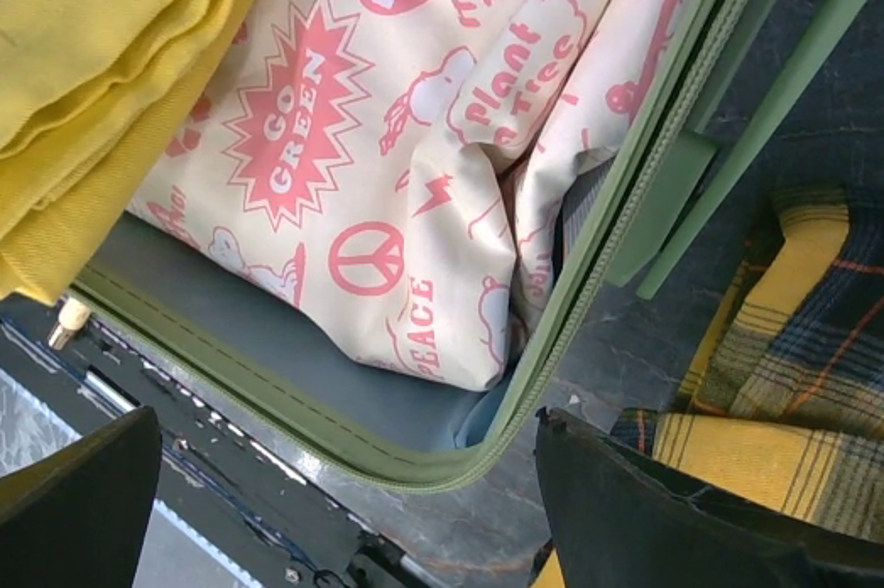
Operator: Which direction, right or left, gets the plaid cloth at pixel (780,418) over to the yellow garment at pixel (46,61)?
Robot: left
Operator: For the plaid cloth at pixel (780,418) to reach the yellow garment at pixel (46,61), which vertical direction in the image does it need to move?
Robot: up
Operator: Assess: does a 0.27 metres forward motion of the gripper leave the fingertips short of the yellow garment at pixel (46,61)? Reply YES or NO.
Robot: NO
